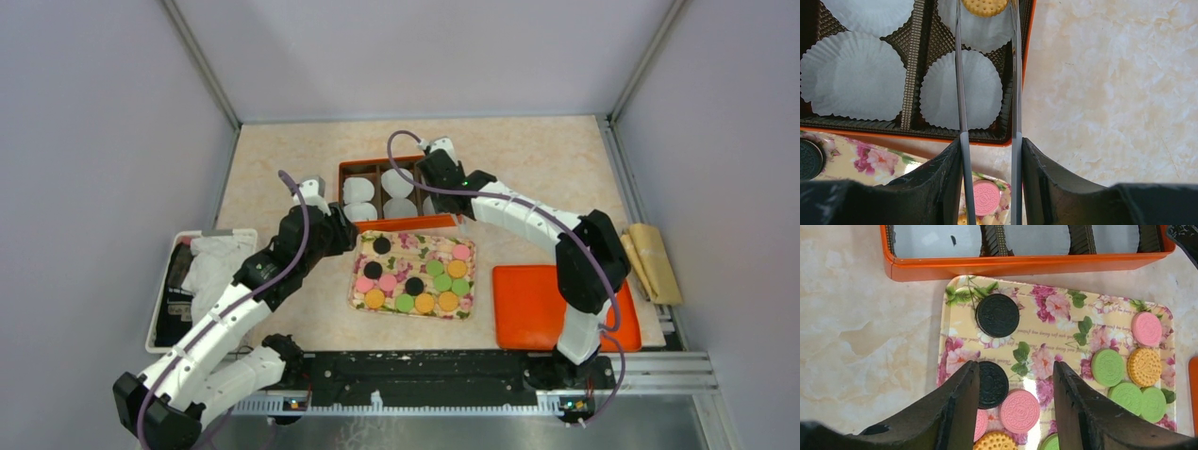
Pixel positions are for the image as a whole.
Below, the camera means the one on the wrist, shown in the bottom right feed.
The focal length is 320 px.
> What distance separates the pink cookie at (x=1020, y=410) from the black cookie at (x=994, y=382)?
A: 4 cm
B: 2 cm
A
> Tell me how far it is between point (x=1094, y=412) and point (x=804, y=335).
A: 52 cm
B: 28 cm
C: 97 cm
B
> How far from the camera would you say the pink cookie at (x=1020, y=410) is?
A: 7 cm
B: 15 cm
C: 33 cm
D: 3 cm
C
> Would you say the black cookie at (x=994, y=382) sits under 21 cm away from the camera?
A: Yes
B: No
B
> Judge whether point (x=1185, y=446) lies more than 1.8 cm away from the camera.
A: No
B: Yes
B
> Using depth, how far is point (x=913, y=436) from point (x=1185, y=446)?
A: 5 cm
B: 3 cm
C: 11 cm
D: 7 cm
A
